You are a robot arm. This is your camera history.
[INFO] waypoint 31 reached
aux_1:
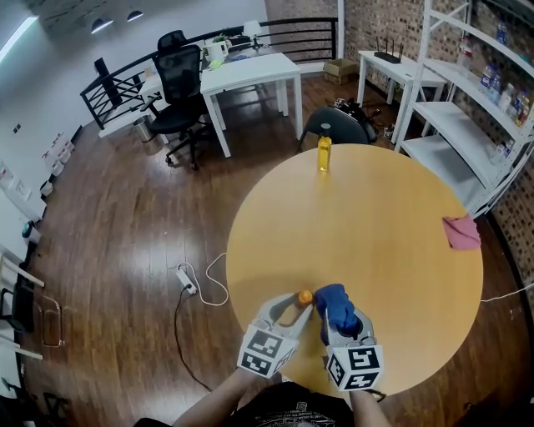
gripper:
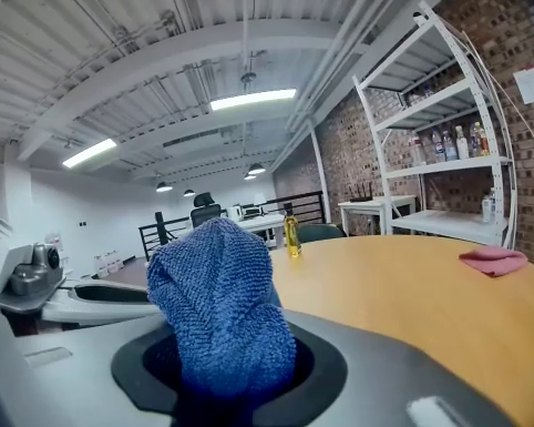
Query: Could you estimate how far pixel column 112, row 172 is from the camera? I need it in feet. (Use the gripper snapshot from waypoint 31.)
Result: Approx. 11.4 feet
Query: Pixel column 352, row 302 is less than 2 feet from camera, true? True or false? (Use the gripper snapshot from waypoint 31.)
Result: True
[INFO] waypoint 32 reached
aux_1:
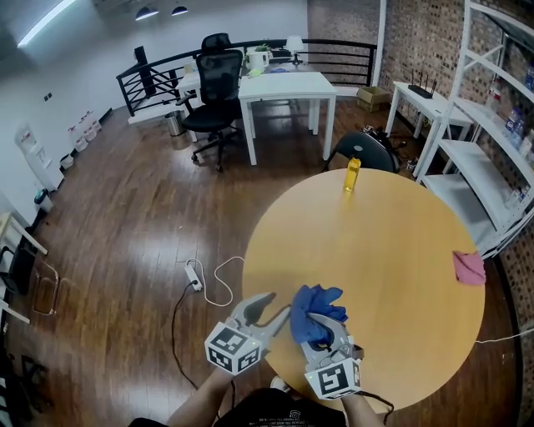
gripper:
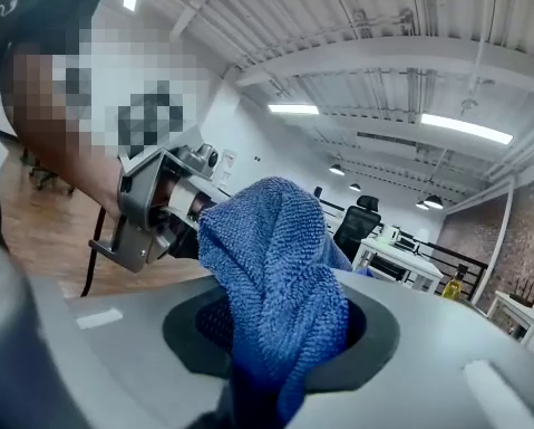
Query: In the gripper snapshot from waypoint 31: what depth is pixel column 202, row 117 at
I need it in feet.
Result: Approx. 9.7 feet
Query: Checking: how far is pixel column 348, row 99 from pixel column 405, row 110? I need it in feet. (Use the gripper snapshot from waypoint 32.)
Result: Approx. 3.6 feet
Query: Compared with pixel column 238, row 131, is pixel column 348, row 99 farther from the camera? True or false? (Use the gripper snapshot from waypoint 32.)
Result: False
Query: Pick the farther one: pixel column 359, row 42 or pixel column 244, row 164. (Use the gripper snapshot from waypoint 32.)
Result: Pixel column 244, row 164
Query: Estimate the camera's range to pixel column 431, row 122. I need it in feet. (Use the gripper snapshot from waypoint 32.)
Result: Approx. 4.2 feet
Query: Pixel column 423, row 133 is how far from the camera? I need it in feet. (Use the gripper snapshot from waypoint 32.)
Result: Approx. 6.6 feet
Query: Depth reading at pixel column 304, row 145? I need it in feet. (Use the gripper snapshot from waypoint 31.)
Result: Approx. 14.3 feet
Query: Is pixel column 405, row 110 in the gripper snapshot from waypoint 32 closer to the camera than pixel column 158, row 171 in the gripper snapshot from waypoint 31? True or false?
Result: True
